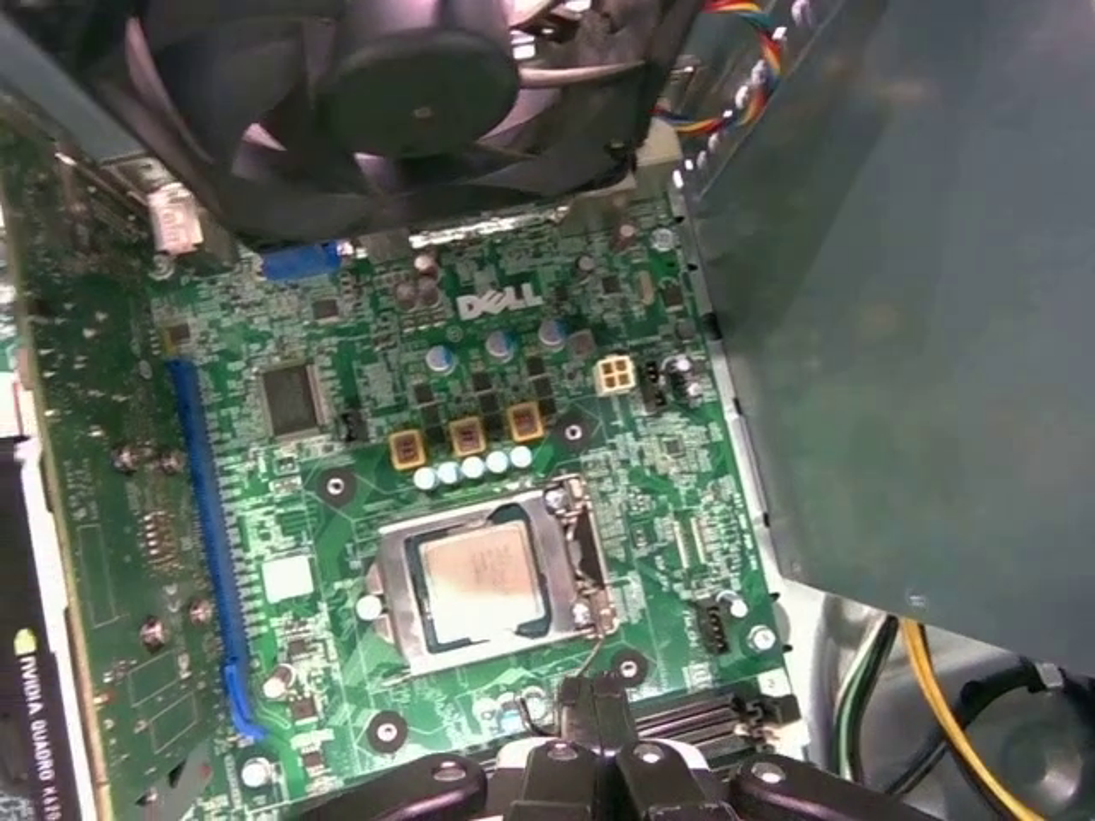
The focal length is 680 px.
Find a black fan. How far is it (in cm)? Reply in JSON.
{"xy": [430, 88], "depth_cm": 11.5}
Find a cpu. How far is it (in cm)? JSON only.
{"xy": [483, 584], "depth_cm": 20.3}
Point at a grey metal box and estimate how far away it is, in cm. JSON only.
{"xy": [924, 257], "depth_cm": 12.6}
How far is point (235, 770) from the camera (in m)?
0.197
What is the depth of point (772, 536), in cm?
22.6
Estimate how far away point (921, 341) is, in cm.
13.1
